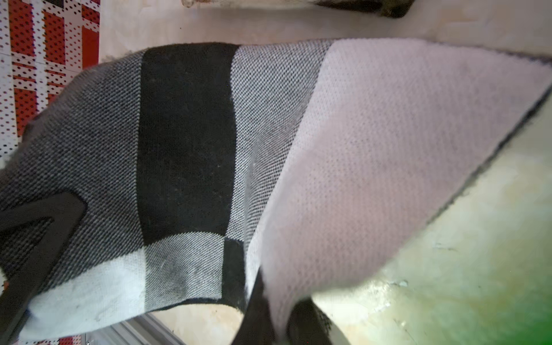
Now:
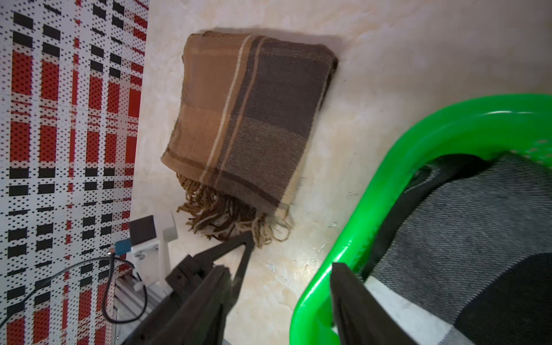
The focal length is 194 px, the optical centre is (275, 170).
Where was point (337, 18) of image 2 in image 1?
out of view
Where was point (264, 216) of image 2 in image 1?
hidden
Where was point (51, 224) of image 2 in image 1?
out of view
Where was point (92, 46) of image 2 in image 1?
out of view
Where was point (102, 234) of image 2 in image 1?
hidden
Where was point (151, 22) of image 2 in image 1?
out of view
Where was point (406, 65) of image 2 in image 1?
out of view
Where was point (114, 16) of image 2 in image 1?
out of view
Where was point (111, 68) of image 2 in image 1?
out of view
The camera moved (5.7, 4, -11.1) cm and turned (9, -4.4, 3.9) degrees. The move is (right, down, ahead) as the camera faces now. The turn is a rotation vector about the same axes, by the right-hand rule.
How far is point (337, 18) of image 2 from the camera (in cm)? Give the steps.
Same point in image 1: out of view, so can't triangulate
Estimated depth ≈ 25.4 cm
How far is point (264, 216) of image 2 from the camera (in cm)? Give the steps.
Same point in image 1: hidden, so can't triangulate
Estimated depth ≈ 28.3 cm
